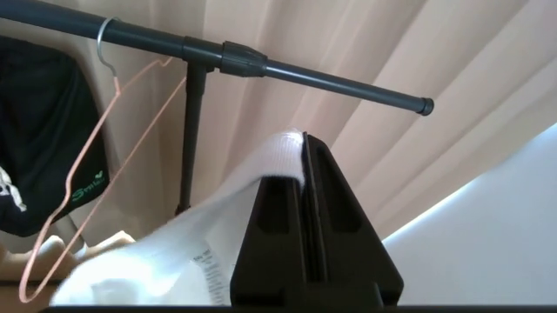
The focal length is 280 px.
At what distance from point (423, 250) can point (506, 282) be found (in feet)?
1.13

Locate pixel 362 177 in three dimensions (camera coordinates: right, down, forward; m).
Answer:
(0.297, 0.075, 0.978)

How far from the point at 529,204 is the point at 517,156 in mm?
161

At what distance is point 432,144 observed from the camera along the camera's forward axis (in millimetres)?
857

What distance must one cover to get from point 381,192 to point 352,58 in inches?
24.77

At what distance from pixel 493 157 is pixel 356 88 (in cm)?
87.0

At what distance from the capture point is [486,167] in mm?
992

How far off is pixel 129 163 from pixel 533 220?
123.8cm

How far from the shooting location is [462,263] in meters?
1.06

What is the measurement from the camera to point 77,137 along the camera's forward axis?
1.836 feet

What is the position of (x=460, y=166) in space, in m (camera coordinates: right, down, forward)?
(0.642, 0.036, 0.973)

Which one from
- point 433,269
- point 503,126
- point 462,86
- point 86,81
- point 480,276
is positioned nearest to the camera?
point 86,81

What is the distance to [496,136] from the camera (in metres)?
0.85

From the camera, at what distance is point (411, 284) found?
1.27 metres

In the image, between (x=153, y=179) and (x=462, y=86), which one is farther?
(x=153, y=179)

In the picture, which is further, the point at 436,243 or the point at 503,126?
the point at 436,243

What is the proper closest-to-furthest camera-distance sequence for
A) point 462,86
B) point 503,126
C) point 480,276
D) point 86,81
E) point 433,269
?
point 86,81
point 462,86
point 503,126
point 480,276
point 433,269

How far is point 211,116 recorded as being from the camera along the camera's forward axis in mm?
687

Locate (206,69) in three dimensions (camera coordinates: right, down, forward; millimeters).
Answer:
(-81, -101, 324)

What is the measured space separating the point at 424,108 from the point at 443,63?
1.068ft

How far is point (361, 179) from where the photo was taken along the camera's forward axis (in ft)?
3.22

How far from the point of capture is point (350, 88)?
1.157 ft

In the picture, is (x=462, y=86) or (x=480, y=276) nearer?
(x=462, y=86)
